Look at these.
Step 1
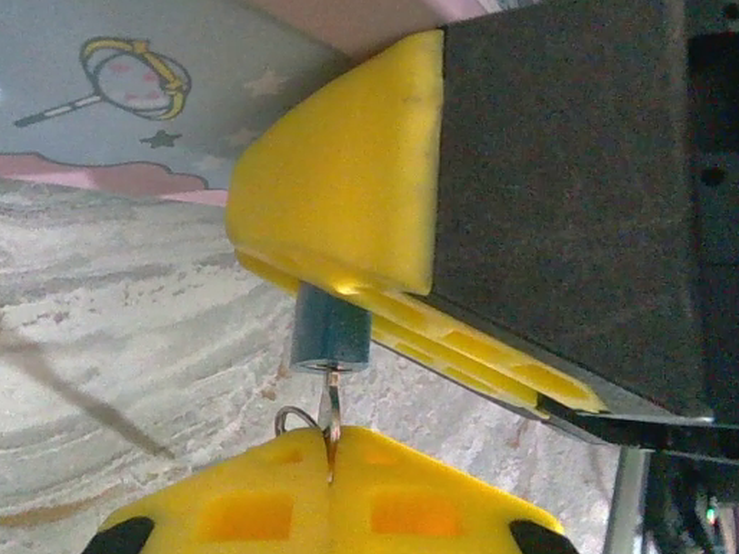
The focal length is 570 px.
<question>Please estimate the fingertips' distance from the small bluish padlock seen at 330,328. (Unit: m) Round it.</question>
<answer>0.02 meters</answer>
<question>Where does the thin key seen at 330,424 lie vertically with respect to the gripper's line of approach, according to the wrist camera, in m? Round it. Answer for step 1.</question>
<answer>0.01 meters up</answer>
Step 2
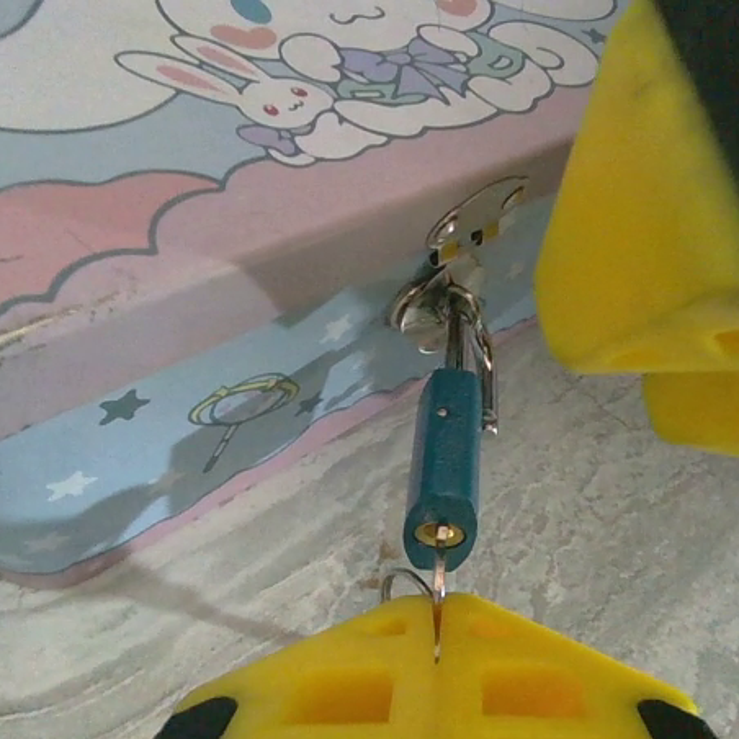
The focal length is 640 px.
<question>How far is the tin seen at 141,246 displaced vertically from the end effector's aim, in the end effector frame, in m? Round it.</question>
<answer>0.05 meters up</answer>
